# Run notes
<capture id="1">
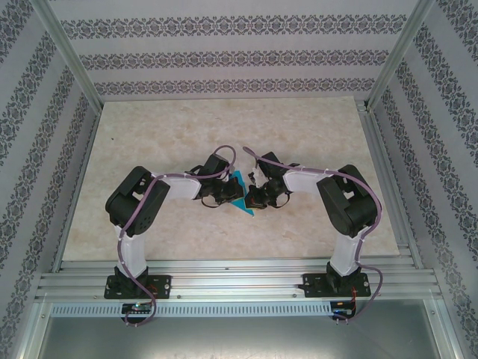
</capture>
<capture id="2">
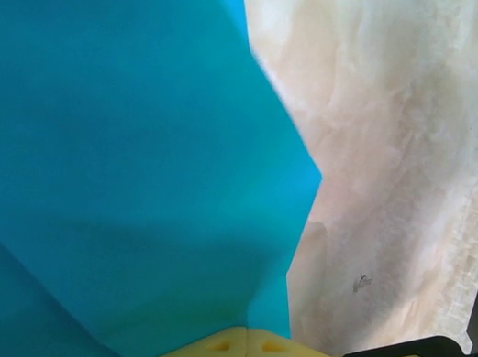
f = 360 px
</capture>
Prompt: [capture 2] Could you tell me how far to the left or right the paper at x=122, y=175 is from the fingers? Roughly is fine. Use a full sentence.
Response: Measured sideways from the fingers, the position of the paper at x=122, y=175 is 2 cm to the left.

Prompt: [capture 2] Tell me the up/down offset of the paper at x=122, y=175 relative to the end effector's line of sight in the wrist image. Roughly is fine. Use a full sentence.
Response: The gripper's vertical error to the paper at x=122, y=175, expressed in its own frame, is 5 cm up.

